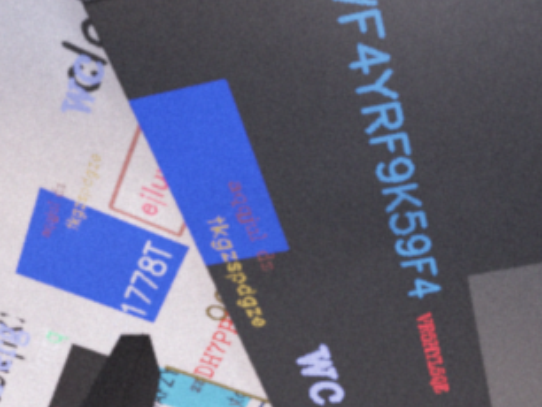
Need depth of pixel <199, 204> from the camera.
Answer: ~16.8 centimetres
Taking depth into account, what's the distance between pixel <9, 153> and pixel <199, 204>?
Answer: ~9.4 centimetres
For this photo, is pixel <351, 250> or pixel <487, 18> closer to the camera?
Answer: pixel <487, 18>
Of the two, pixel <429, 191> and pixel <9, 153>, which one is farther back?
Answer: pixel <9, 153>
is the camera less than 9 centimetres away from pixel <96, 112>
Write 1 for yes and 0 for no.
Answer: 0
